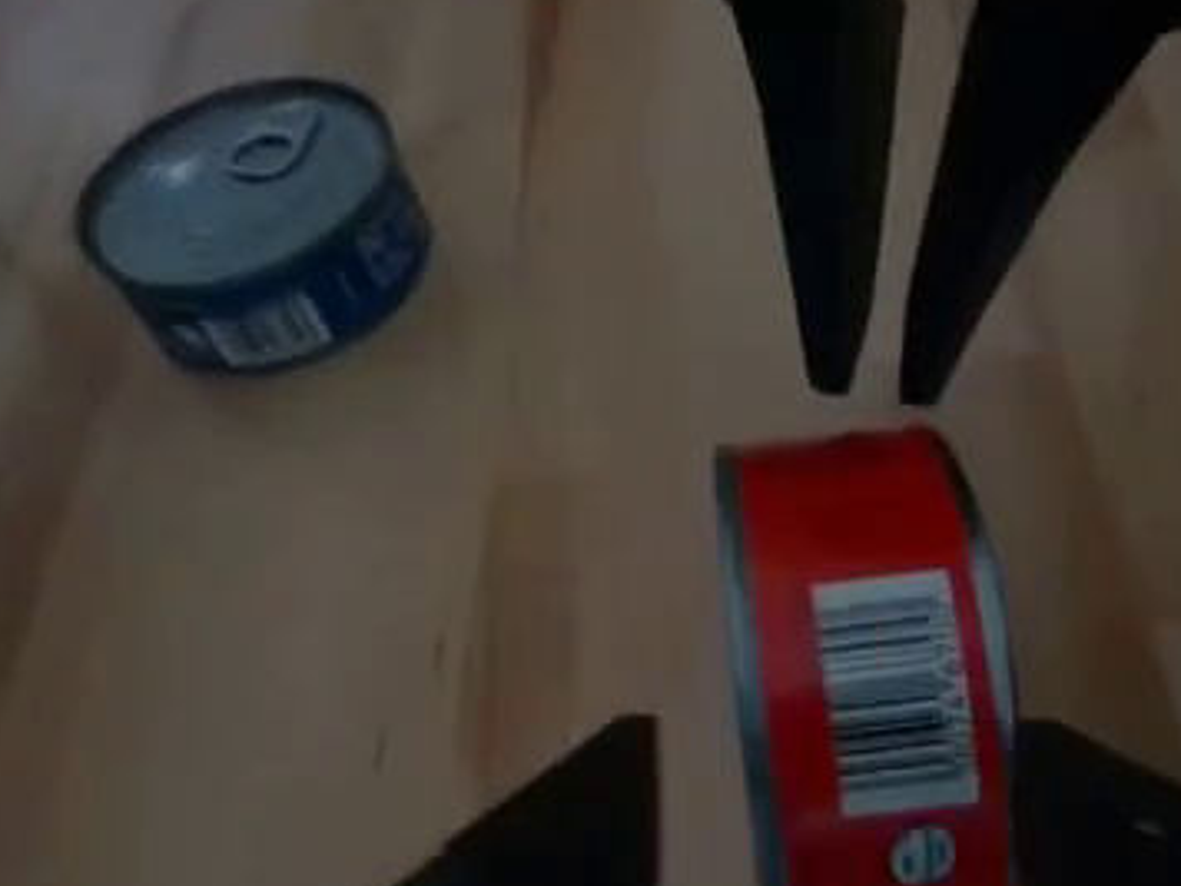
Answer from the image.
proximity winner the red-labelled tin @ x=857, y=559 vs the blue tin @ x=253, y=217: red-labelled tin
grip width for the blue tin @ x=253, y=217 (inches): 3.0
